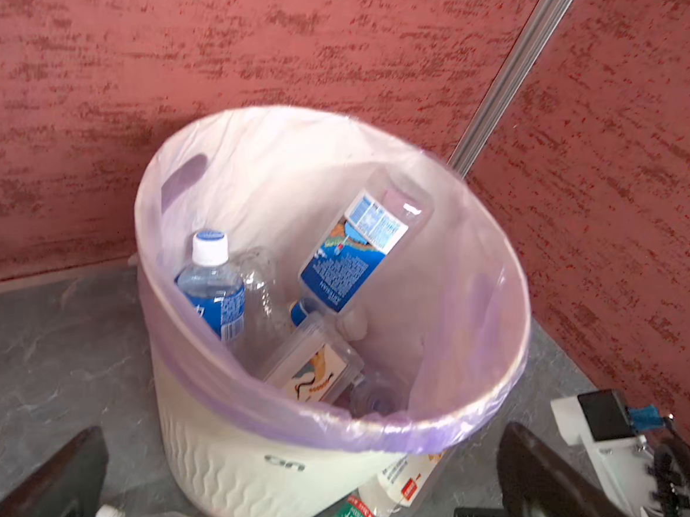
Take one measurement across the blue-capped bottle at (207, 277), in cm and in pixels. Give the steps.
Real size ~ 10.0 cm
Edges: (193, 237), (232, 346)
Size in pixels = sqrt((232 - 193)**2 + (346 - 237)**2) = 116 px
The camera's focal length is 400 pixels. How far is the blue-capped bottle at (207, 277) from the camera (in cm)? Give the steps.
Depth = focal length * real size / size in pixels = 400 * 10.0 / 116 = 34.5 cm
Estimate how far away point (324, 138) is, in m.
0.37
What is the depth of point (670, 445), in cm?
26.1
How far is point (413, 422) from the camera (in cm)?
17.9
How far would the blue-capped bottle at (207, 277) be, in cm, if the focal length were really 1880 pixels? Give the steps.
Depth = focal length * real size / size in pixels = 1880 * 10.0 / 116 = 162.1 cm
